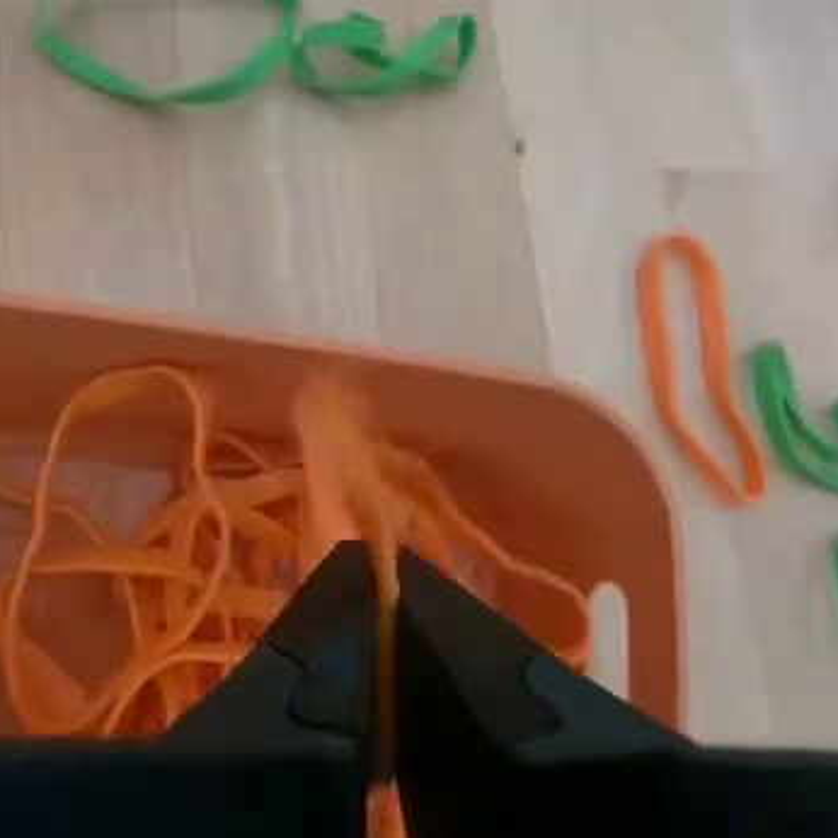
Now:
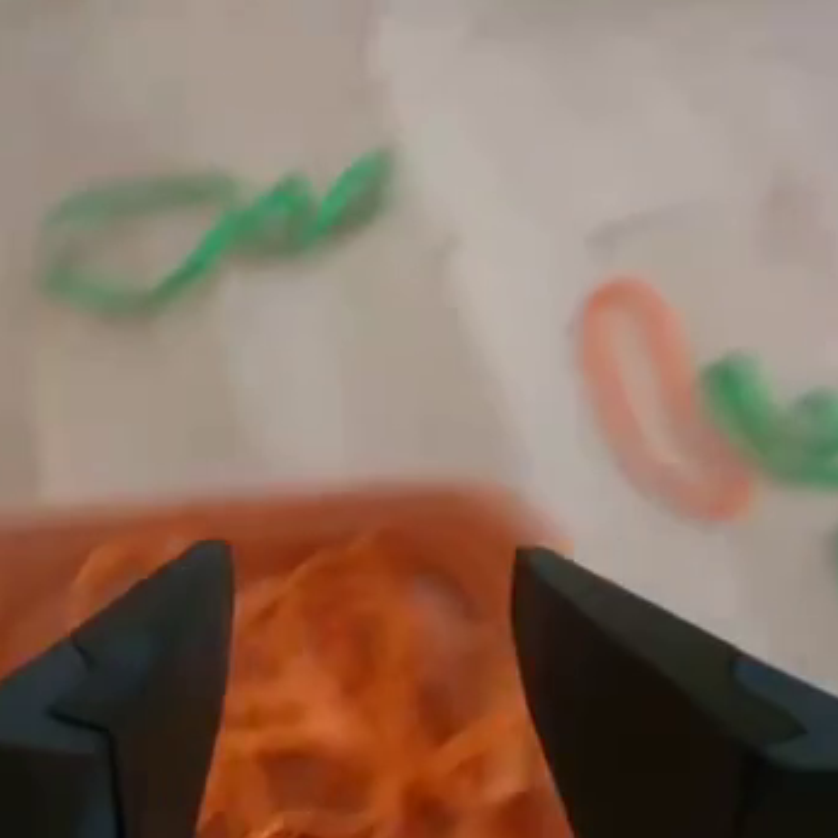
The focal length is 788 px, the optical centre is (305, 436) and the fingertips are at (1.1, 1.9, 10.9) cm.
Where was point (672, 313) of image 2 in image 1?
[724, 281]
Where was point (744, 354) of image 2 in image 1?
[784, 346]
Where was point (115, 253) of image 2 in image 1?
[130, 32]
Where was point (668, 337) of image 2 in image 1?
[717, 305]
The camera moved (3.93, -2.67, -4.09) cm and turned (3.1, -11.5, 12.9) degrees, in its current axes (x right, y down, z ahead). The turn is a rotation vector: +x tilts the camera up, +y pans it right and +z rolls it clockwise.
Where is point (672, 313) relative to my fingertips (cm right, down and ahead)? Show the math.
Same point in image 1: (724, 281)
Lens distortion: small
Corrected for the turn = (724, 281) rotated by (-3.1, 11.5, -12.9) degrees = (896, 187)
Shift in x = 896 - 672 = 224 px
Pixels from centre = 896 - 305 = 591 px
Depth = (focal length · move right - pixels from centre · move ahead) / shift = (788 · 3.93 - 591 · (-4.09)) / 224 = (3096.84 - (-2417.19)) / 224 = 5514.03 / 224 = 24.6 cm
Right of the camera = (x - centre x) · depth / focal length = (672 - 305) · 24.6 / 788 = 11.5 cm
Down from the camera = (y - centre y) · depth / focal length = (313 - 436) · 24.6 / 788 = -3.8 cm
Offset = (right, down, depth) - fingertips = (11.5, -3.8, 24.6) - (1.1, 1.9, 10.9) = (10.4, -5.7, 13.7) cm
Between the fingers? no
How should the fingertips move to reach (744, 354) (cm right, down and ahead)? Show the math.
Same point in image 1: (784, 346)
Lens distortion: small
Corrected for the turn = (784, 346) rotated by (-3.1, 11.5, -12.9) degrees = (992, 238)
Shift in x = 992 - 744 = 248 px
Pixels from centre = 992 - 305 = 687 px
Depth = (focal length · move right - pixels from centre · move ahead) / shift = (788 · 3.93 - 687 · (-4.09)) / 248 = (3096.84 - (-2809.83)) / 248 = 5906.67 / 248 = 23.8 cm
Right of the camera = (x - centre x) · depth / focal length = (744 - 305) · 23.8 / 788 = 13.3 cm
Down from the camera = (y - centre y) · depth / focal length = (354 - 436) · 23.8 / 788 = -2.5 cm
Offset = (right, down, depth) - fingertips = (13.3, -2.5, 23.8) - (1.1, 1.9, 10.9) = (12.2, -4.4, 12.9) cm
Between the fingers? no
